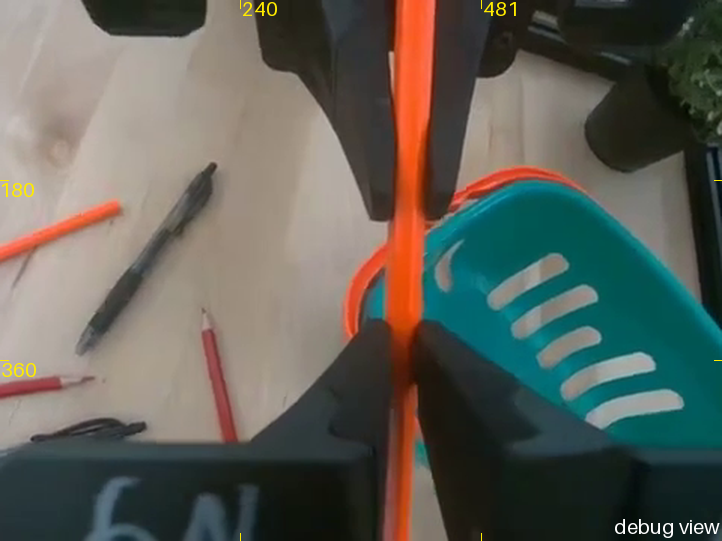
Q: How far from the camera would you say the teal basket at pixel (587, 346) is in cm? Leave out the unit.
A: 33.4
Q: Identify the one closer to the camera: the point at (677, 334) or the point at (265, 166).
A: point at (677, 334)
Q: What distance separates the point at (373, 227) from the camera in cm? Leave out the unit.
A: 34.1
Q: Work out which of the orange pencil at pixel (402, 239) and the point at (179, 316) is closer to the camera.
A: orange pencil at pixel (402, 239)
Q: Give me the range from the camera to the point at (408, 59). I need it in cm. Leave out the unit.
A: 9.7
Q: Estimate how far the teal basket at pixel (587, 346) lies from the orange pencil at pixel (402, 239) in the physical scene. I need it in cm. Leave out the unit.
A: 28.0
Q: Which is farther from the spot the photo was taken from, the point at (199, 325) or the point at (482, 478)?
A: point at (199, 325)
